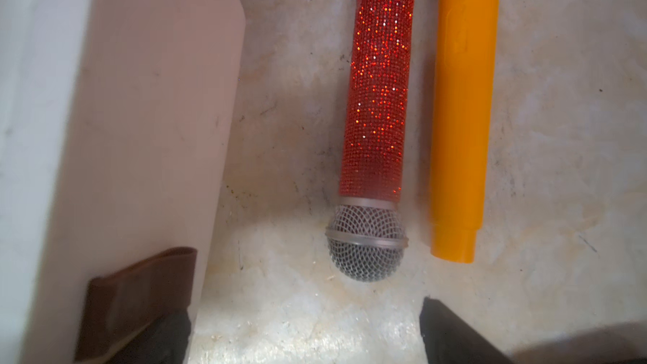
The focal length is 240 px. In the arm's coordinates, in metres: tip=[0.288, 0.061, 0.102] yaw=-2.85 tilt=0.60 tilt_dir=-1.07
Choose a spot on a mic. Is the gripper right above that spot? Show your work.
Mic: pixel (366, 236)
Going straight down, the gripper lands at: (321, 272)
Error right in the image ≈ 0.029 m
Error up in the image ≈ 0.029 m
Image right, in the arm's axes = (cos(yaw), sin(yaw)) = (cos(-2.85), sin(-2.85)) = (-0.958, -0.287)
Image up, in the arm's axes = (-sin(yaw), cos(yaw)) = (0.287, -0.958)
Move = error right × image right + error up × image up = 0.029 × (-0.958, -0.287) + 0.029 × (0.287, -0.958) = (-0.019, -0.036) m
New position = tip + move = (0.288, 0.061) + (-0.019, -0.036) = (0.269, 0.025) m
Distance to move = √((-0.019)² + (-0.036)²) = 0.041 m
Lined up (within 0.02 m)? 0.041 ≥ 0.02, so no
